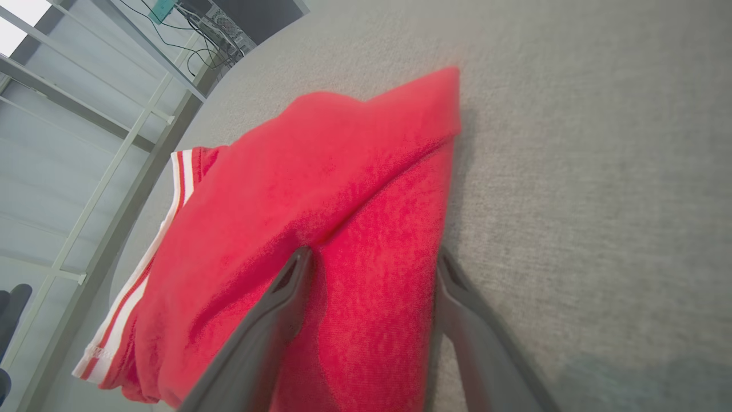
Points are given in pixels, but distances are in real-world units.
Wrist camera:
The distance of the point at <104, 154> from the point at <74, 219> is about thirty-two centimetres.
The distance from the camera to the point at <520, 102> is twelve centimetres.
The distance from the camera to the point at <392, 72> is eighteen centimetres.
The point at <74, 219> lies at roughly one hundred nineteen centimetres from the camera.
Seen from the camera, the point at <643, 332> lies at a depth of seven centimetres.
The straight-line distance between the point at <392, 72> and the point at <642, 364> is eighteen centimetres.
The point at <642, 364> is at a depth of six centimetres.
From where the picture was taken, the point at <104, 154> is about one hundred twenty-five centimetres away.
